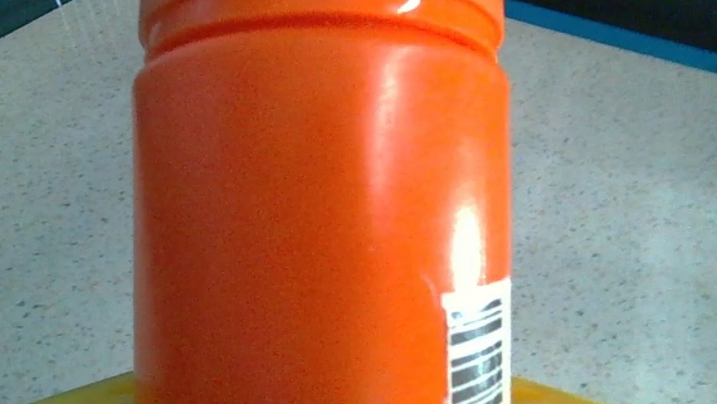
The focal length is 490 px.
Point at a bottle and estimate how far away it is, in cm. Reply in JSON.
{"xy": [315, 228], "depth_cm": 4.9}
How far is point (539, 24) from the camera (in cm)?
53.6
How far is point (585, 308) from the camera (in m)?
0.296
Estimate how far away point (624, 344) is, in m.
0.282
